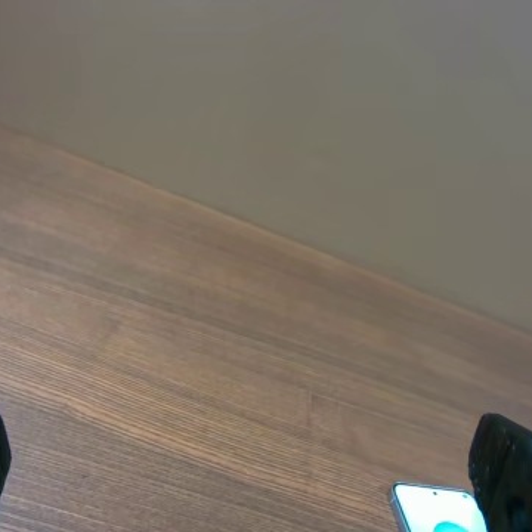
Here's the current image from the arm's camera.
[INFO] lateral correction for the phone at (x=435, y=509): right
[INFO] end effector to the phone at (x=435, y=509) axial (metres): 0.147
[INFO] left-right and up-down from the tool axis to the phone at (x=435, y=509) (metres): right 0.128 / down 0.218
